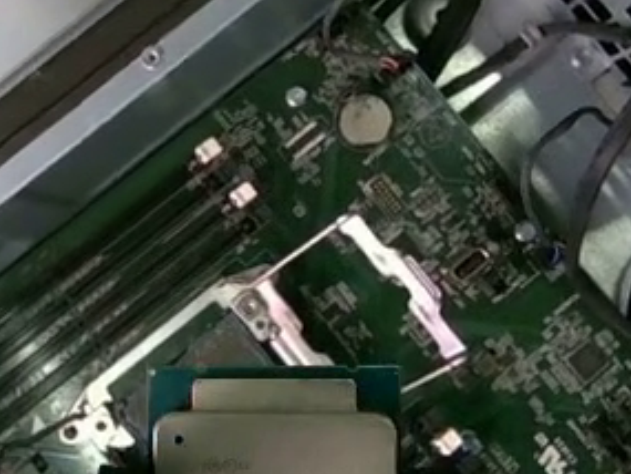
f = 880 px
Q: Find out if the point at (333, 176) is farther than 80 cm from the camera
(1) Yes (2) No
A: 2
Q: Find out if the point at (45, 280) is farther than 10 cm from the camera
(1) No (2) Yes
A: 2
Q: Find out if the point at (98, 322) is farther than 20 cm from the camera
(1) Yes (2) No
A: 1
